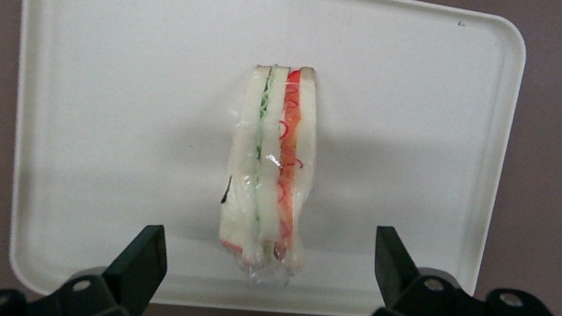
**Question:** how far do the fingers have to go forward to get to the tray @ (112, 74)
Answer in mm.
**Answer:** Roughly 120 mm.

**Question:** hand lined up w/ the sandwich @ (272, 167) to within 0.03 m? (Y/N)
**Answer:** Y.

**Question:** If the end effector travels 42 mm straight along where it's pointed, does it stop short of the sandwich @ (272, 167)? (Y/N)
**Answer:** Y.

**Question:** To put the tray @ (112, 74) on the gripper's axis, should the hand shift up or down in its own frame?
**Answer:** Move up.

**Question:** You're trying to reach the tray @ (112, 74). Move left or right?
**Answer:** Confirmed: left.

